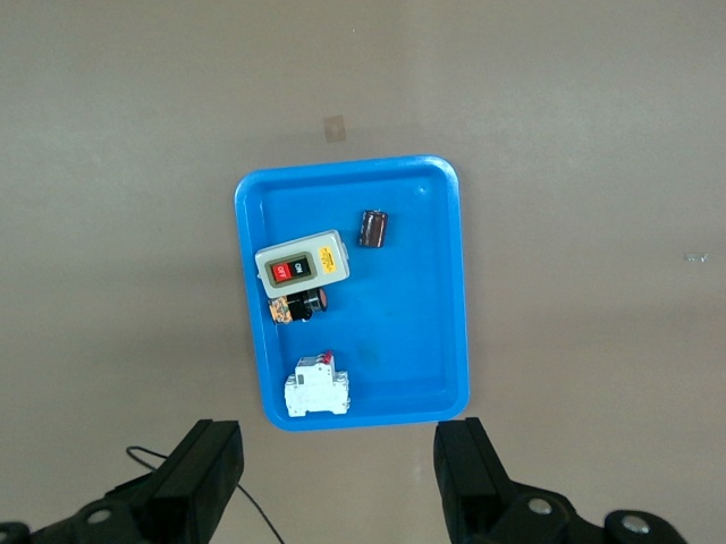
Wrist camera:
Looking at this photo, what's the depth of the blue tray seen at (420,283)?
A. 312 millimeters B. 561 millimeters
B. 561 millimeters
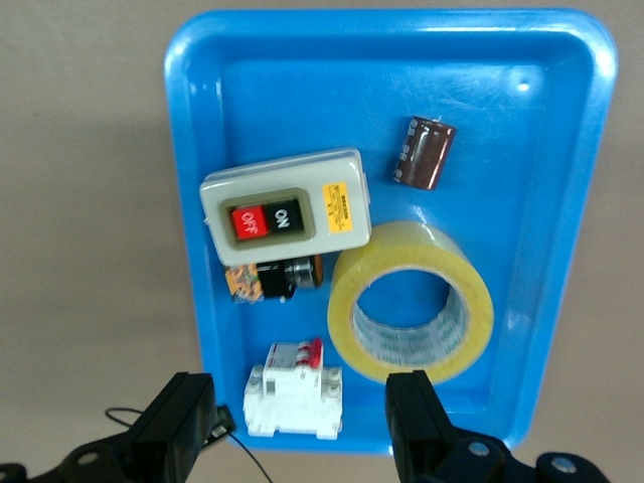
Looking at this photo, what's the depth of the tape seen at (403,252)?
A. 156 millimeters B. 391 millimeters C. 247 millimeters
C. 247 millimeters
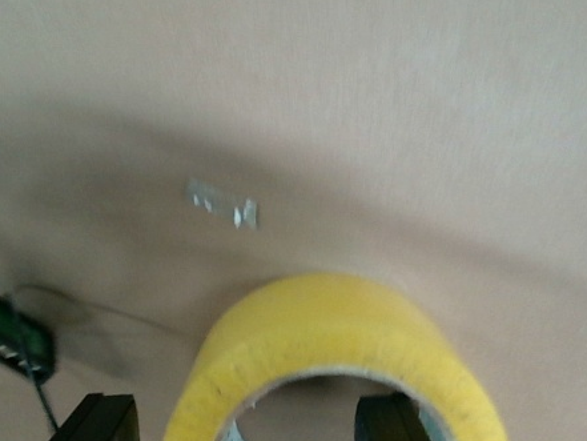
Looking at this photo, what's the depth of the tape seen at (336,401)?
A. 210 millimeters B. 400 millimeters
A. 210 millimeters
